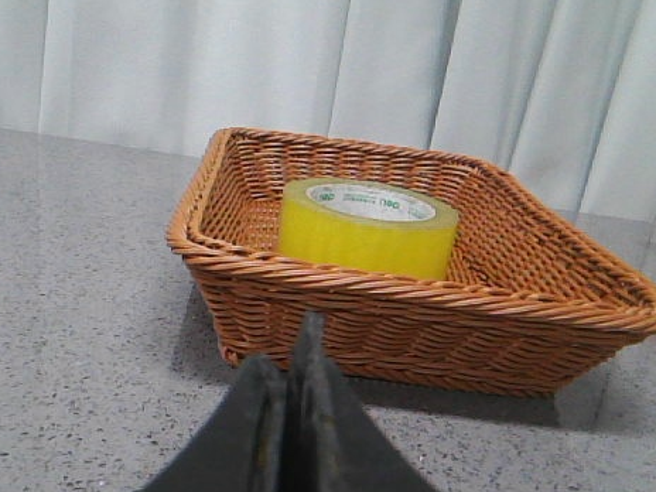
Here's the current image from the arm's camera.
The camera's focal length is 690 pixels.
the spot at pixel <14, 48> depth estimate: 72.5 cm
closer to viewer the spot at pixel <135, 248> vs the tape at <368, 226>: The tape at <368, 226>
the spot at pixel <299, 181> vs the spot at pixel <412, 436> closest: The spot at pixel <412, 436>
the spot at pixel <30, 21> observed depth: 71.6 cm
